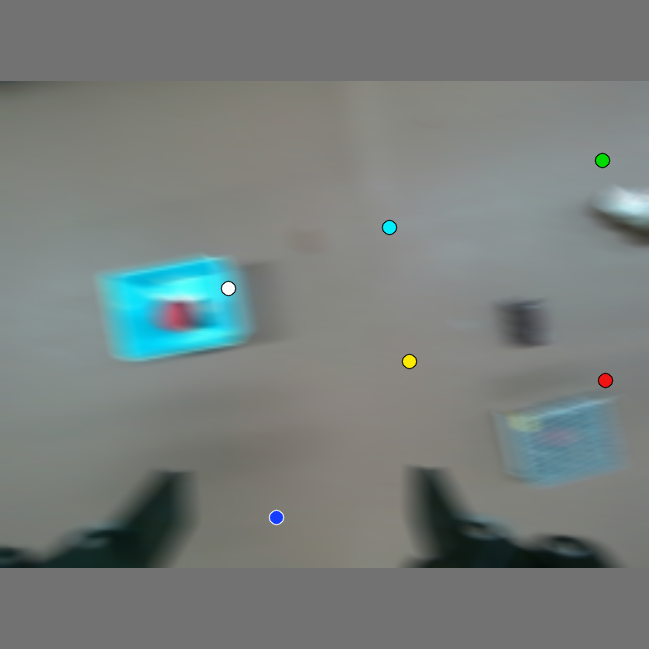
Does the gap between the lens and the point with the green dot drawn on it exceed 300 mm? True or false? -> true
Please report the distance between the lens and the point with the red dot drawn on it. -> about 541 mm
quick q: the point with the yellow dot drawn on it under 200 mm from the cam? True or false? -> false
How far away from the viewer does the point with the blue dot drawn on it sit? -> about 565 mm
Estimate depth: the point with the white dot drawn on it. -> about 497 mm
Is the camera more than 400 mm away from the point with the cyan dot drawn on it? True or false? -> true
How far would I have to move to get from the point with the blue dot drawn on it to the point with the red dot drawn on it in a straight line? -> about 501 mm
